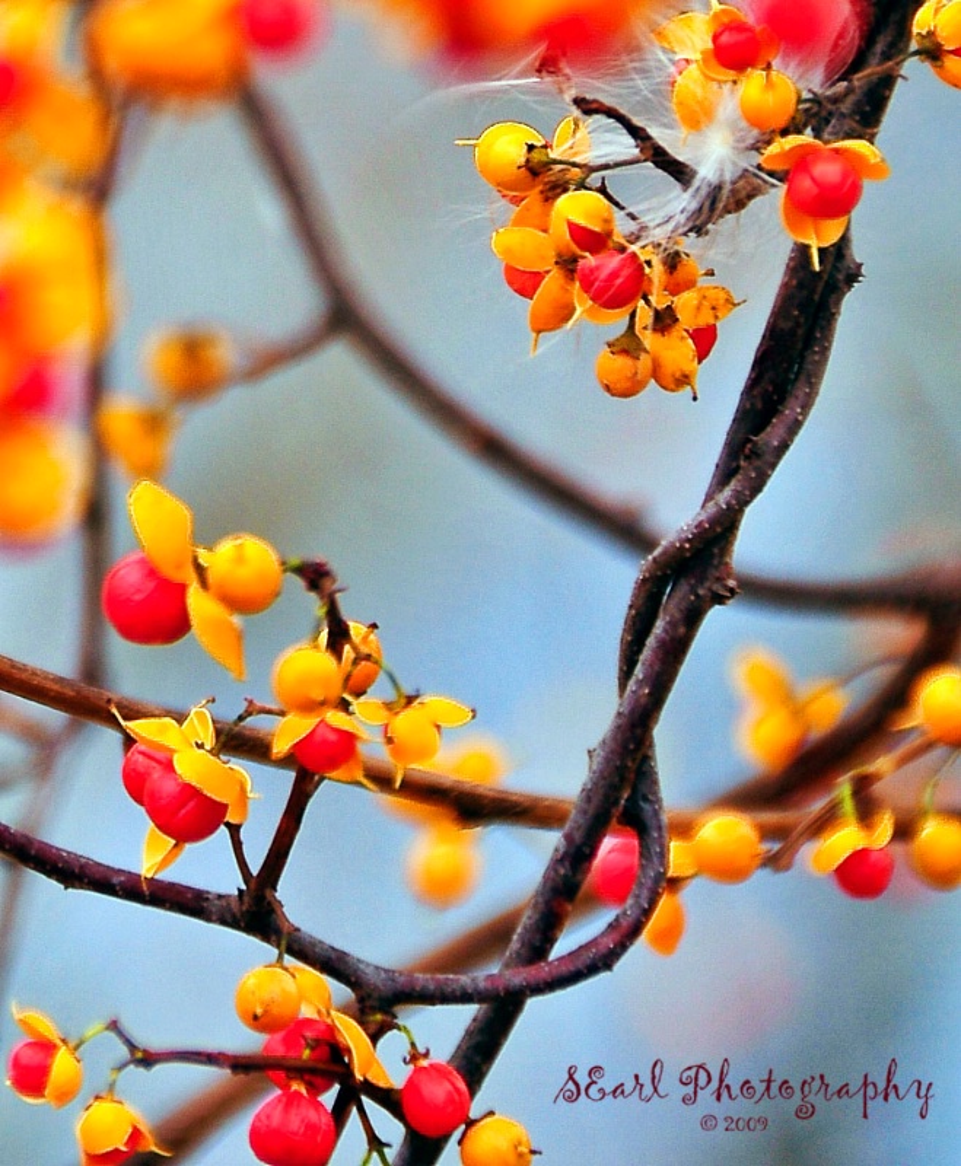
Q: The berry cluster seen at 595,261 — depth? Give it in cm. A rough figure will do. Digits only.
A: 20
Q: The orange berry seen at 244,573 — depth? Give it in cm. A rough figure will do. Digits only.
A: 20
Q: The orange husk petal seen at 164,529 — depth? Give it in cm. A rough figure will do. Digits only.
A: 20
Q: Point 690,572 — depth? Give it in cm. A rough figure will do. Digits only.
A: 21
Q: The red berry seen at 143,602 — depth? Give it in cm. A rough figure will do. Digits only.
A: 20
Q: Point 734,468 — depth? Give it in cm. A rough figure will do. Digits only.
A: 21
